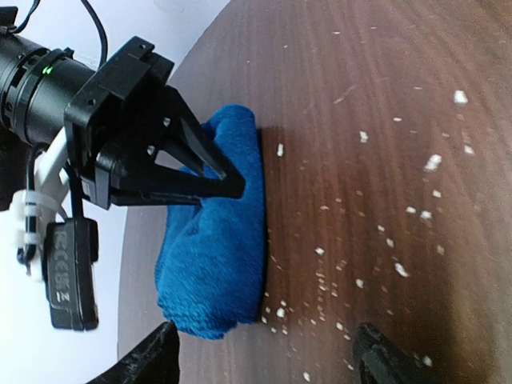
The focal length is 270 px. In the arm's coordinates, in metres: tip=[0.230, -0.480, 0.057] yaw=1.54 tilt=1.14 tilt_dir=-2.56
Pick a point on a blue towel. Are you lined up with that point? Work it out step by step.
Blue towel: at (209, 272)
Where the gripper would land if lowered vertically: (332, 331)
Gap right in the image ≈ -0.045 m
Gap up in the image ≈ 0.031 m
Image right, in the arm's axes = (cos(yaw), sin(yaw)) = (cos(1.54), sin(1.54)) = (0.031, 1.000)
Image up, in the arm's axes = (-sin(yaw), cos(yaw)) = (-1.000, 0.031)
Move = gap right × image right + gap up × image up = -0.045 × (0.031, 1.000) + 0.031 × (-1.000, 0.031) = (-0.032, -0.044) m
New position = tip + move = (0.230, -0.480) + (-0.032, -0.044) = (0.198, -0.524) m
Length of the move = √((-0.032)² + (-0.044)²) = 0.054 m
Lined up (within 0.02 m)? 0.054 ≥ 0.02, so no
